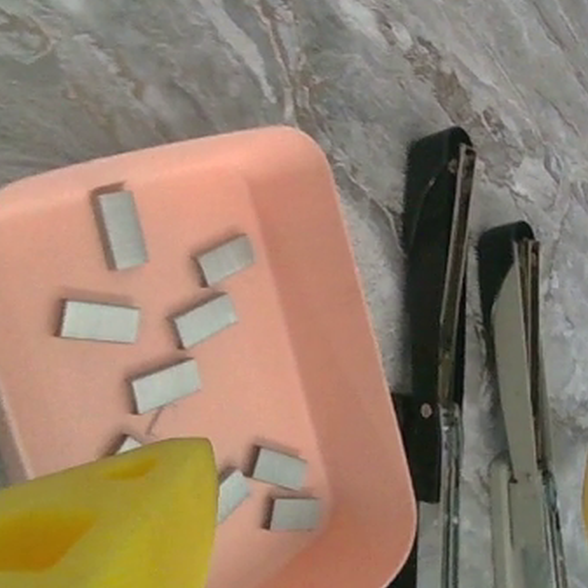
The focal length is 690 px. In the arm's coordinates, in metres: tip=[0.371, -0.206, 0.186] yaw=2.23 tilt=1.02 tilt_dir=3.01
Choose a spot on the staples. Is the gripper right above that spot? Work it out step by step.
Staples: pixel (182, 321)
Where the gripper would land: (1, 414)
Error right in the image ≈ 0.065 m
Error up in the image ≈ 0.028 m
Image right, in the arm's axes = (cos(yaw), sin(yaw)) = (cos(2.23), sin(2.23)) = (-0.612, 0.790)
Image up, in the arm's axes = (-sin(yaw), cos(yaw)) = (-0.790, -0.612)
Move = error right * image right + error up * image up = 0.065 * (-0.612, 0.790) + 0.028 * (-0.790, -0.612) = (-0.062, 0.034) m
Target = tip + move = (0.371, -0.206) + (-0.062, 0.034) = (0.309, -0.172) m
Distance to move = sqrt((-0.062)^2 + 0.034^2) = 0.071 m
Lined up (within 0.02 m)? 0.071 >= 0.02, so no
